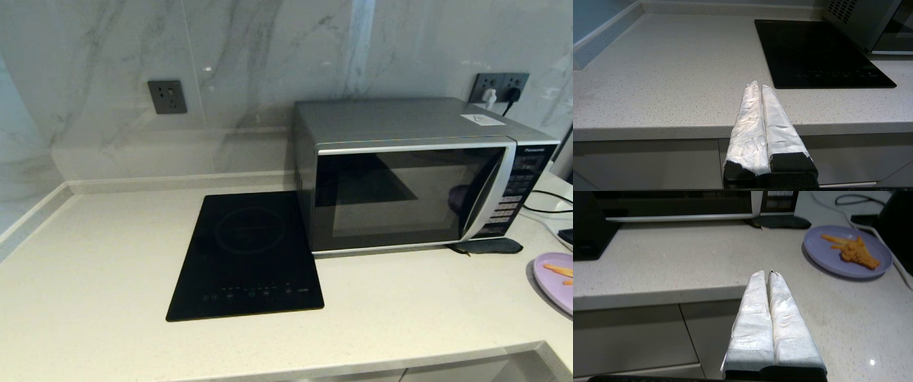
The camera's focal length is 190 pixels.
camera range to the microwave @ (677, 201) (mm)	447
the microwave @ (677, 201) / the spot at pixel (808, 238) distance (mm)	334
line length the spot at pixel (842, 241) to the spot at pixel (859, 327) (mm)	270
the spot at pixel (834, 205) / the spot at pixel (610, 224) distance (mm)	715
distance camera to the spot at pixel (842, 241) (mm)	485
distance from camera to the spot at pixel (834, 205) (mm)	663
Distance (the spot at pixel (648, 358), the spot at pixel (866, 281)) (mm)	573
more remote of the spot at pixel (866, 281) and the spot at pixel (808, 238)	spot at pixel (808, 238)
